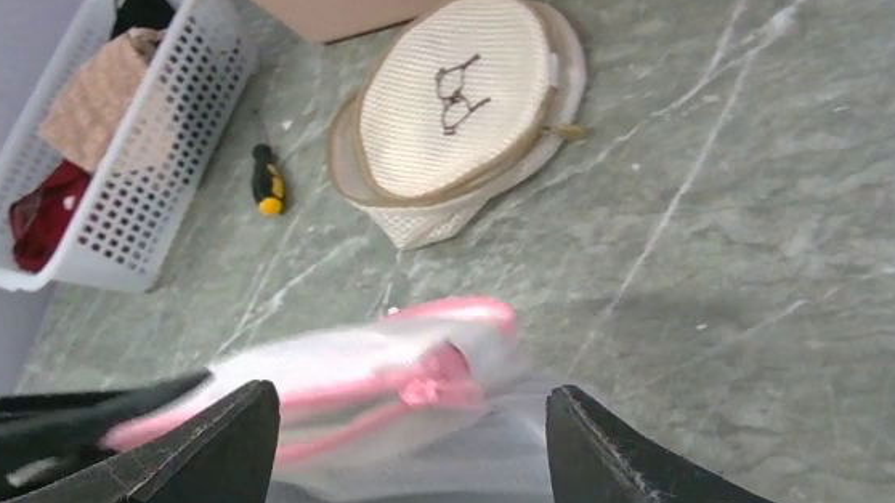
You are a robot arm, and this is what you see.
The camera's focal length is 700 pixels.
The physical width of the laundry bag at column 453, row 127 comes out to one hundred eighty-six millimetres.
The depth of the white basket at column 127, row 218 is six hundred five millimetres.
